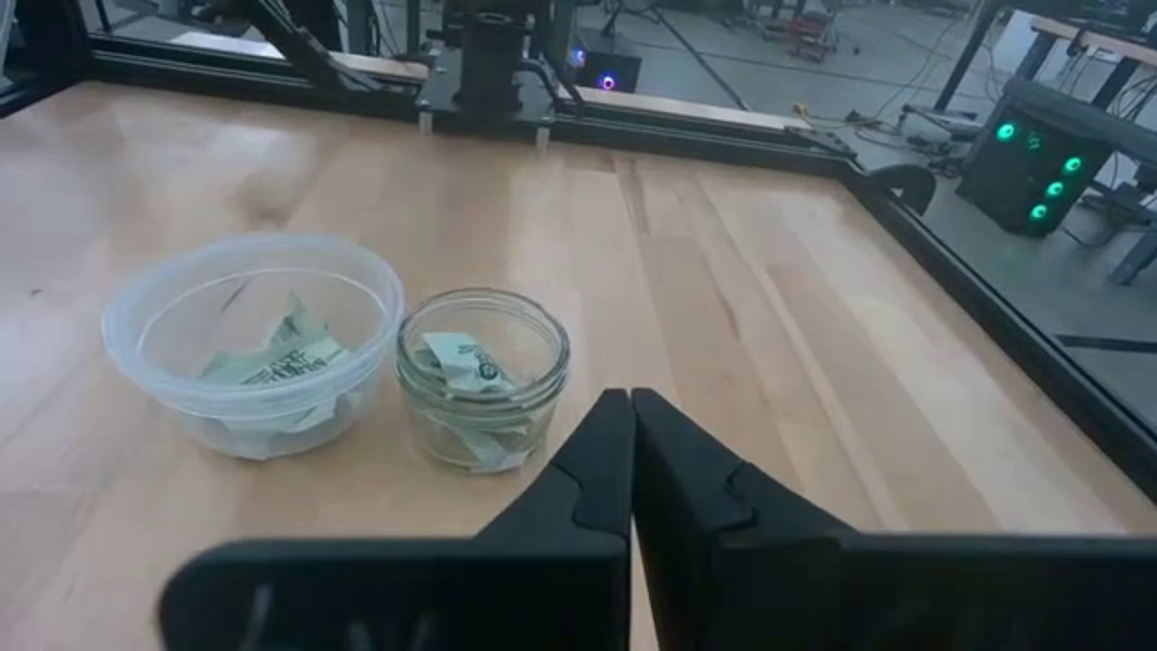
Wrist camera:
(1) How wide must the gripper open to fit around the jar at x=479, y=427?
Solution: approximately 64 mm
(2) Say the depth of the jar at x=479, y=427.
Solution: approximately 232 mm
